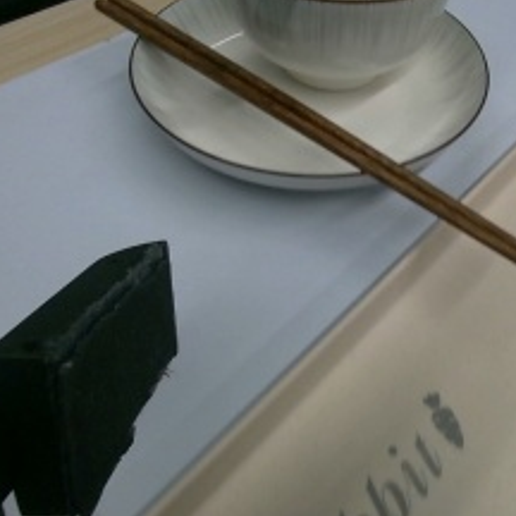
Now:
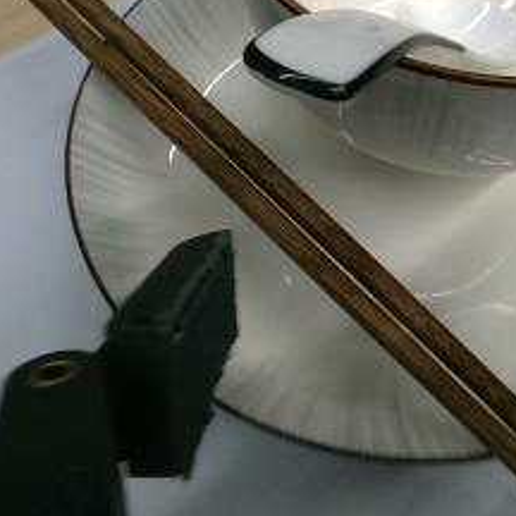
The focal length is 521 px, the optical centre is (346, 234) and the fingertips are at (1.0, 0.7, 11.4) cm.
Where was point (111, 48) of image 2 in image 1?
[149, 27]
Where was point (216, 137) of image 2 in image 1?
[212, 60]
